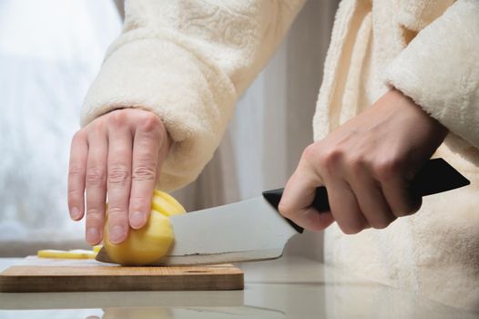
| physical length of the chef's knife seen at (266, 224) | 11.9 inches |
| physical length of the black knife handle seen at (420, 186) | 5.1 inches |
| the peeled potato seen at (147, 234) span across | 2.2 inches |
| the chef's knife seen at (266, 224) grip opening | 2.0 inches |
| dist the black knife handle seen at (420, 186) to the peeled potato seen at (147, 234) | 10.2 inches |
